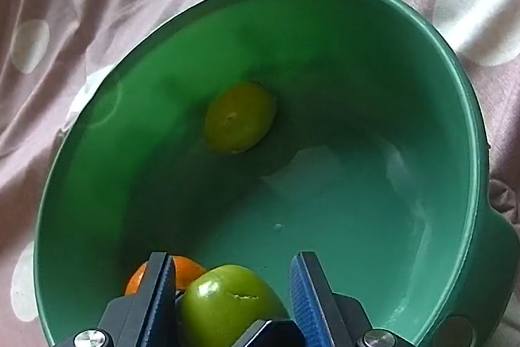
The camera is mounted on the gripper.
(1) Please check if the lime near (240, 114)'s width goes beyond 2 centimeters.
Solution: Yes
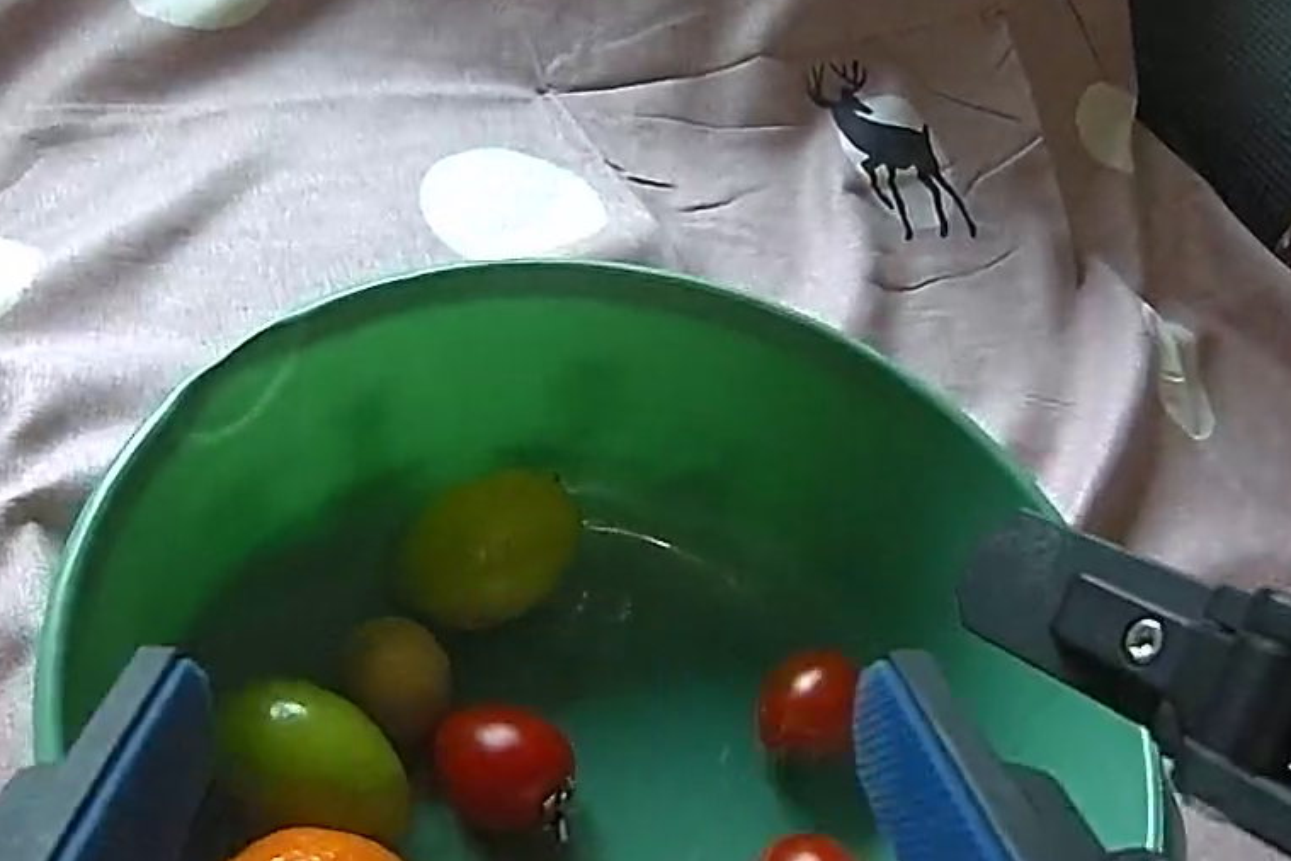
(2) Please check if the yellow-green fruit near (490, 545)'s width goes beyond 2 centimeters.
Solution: Yes
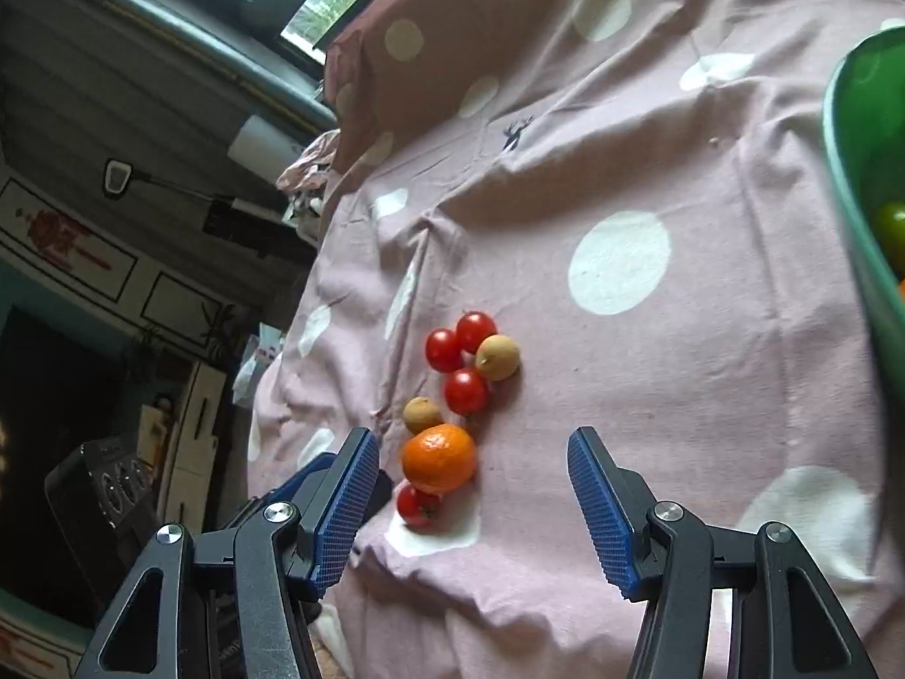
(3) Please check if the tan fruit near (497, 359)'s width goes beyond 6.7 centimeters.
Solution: No
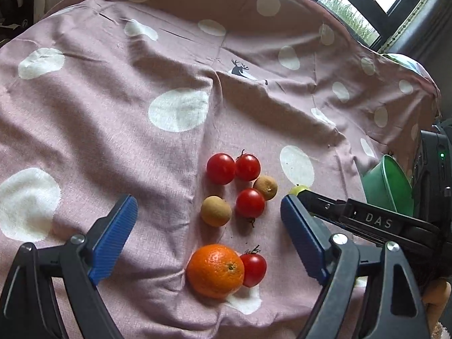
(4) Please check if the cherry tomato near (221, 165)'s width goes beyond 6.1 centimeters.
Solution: No
